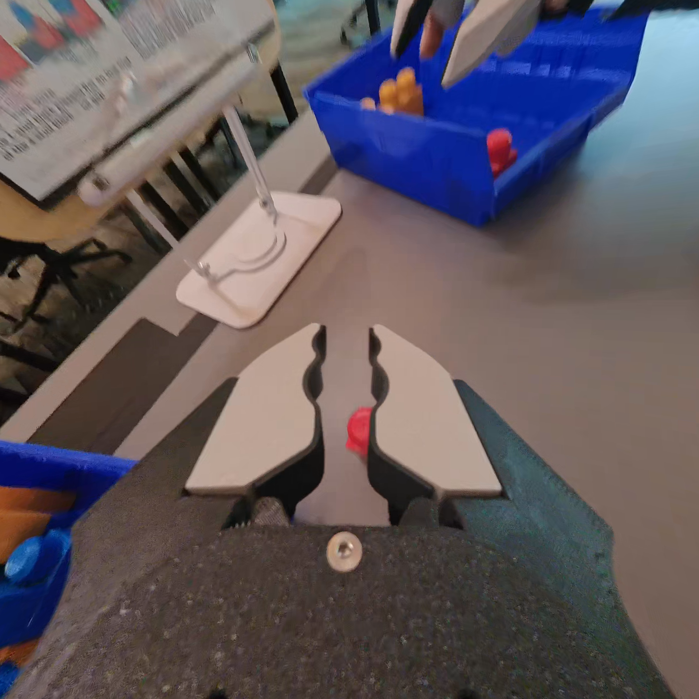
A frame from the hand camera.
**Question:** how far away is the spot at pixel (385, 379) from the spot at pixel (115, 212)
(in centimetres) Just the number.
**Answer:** 309.1

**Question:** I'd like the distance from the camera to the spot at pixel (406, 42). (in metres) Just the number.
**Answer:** 0.183

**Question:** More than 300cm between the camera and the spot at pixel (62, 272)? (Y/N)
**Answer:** N.

